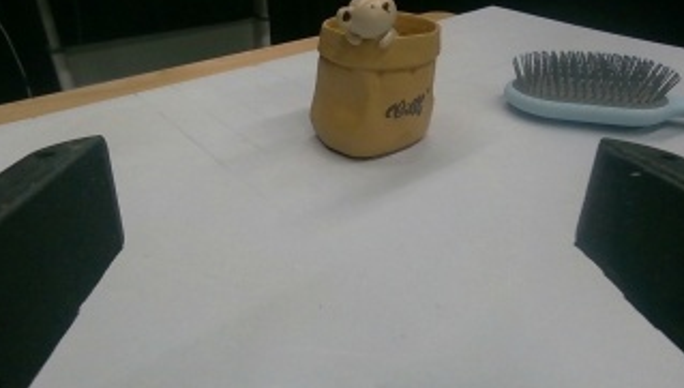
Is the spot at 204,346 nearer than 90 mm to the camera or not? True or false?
false
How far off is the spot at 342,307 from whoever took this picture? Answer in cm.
19.9 cm
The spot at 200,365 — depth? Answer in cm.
17.3 cm
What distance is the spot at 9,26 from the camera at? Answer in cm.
134.1 cm
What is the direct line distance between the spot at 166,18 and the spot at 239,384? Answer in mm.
1752 mm
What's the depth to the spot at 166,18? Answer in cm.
165.2 cm
